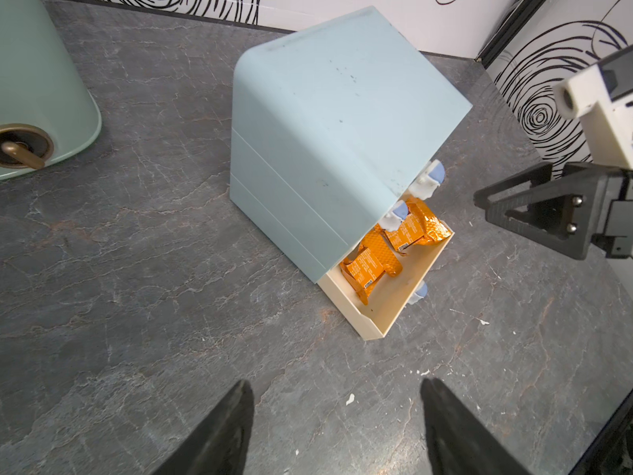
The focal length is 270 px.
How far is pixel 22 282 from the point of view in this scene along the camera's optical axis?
23.1cm

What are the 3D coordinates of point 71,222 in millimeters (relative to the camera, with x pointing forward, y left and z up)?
(257, 219, 13)

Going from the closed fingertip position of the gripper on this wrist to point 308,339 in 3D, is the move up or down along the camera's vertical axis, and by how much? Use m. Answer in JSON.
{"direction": "down", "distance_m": 0.048}

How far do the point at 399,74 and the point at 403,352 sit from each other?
268 mm

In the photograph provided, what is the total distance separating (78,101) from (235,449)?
29.7cm

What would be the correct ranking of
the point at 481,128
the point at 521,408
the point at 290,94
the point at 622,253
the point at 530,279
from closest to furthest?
the point at 290,94
the point at 622,253
the point at 521,408
the point at 530,279
the point at 481,128

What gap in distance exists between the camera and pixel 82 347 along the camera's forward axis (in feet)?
0.74

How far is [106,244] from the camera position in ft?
0.85

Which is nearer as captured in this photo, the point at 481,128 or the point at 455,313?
the point at 455,313

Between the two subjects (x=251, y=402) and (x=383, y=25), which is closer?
(x=251, y=402)

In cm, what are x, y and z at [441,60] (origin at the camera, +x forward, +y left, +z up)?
(60.3, -29.4, 38.7)

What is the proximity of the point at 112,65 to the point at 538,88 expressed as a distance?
0.85 m

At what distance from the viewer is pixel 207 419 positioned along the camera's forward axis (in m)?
0.08

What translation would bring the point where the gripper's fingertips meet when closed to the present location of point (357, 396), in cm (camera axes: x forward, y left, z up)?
(17.4, -3.6, -10.1)

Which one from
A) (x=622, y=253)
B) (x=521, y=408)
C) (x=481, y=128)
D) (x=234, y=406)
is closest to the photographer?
(x=234, y=406)

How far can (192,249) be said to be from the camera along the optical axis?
0.28m

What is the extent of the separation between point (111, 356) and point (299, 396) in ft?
0.52

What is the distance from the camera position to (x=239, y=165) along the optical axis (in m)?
0.24

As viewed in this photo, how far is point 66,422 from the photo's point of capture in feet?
0.68

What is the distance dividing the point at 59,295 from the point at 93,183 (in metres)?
0.10

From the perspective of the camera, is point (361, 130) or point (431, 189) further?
point (431, 189)

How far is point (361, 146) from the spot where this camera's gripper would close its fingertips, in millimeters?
133

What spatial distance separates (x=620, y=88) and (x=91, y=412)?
46.2 centimetres

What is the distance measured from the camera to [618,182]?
0.590ft

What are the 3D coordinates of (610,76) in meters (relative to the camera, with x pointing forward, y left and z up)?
(0.186, -0.225, 0.115)

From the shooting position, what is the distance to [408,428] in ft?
0.89

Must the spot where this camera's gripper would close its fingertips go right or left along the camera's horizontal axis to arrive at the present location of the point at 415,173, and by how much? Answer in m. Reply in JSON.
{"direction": "right", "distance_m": 0.061}
